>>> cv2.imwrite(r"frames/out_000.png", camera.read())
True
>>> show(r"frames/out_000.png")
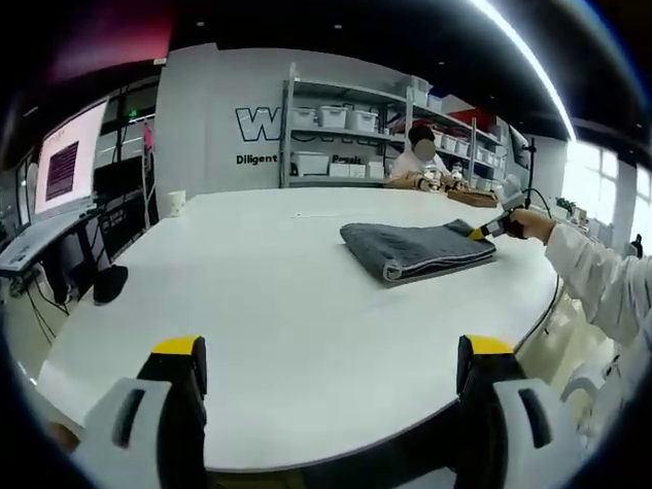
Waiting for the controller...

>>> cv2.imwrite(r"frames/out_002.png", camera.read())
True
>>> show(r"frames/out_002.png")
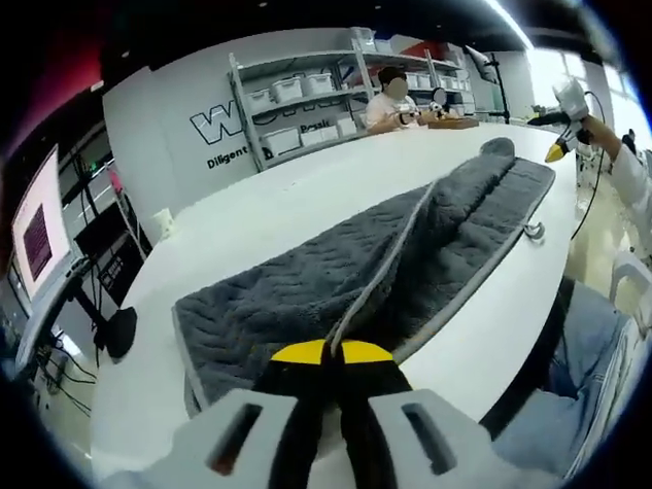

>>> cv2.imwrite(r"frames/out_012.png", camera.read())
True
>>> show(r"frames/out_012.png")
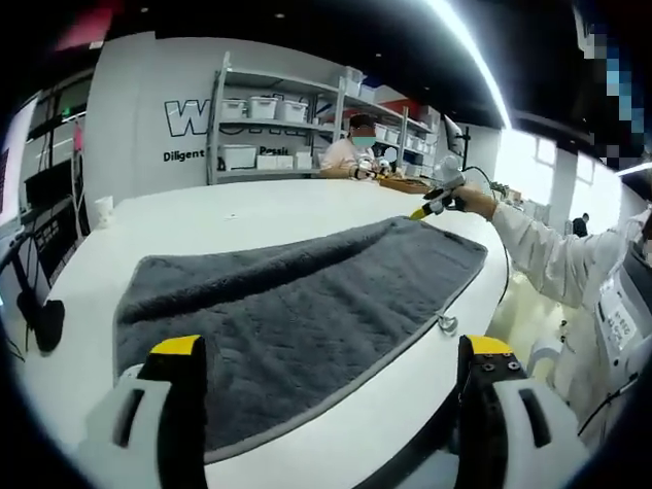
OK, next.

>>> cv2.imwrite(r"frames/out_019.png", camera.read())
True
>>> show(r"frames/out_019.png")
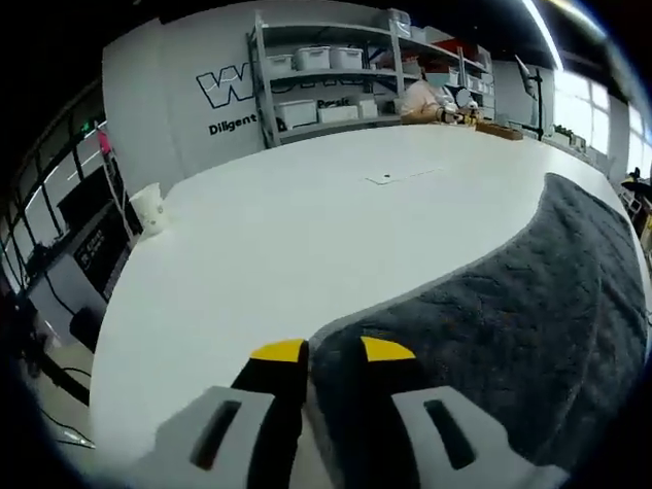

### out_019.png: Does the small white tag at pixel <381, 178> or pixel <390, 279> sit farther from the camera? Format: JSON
{"answer": "small white tag at pixel <381, 178>"}

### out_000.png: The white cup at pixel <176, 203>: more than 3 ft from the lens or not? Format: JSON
{"answer": false}

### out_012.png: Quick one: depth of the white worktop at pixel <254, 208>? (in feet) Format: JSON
{"answer_ft": 2.1}

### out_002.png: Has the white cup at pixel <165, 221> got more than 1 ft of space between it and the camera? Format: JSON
{"answer": true}

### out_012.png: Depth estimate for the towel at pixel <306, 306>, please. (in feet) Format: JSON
{"answer_ft": 0.8}

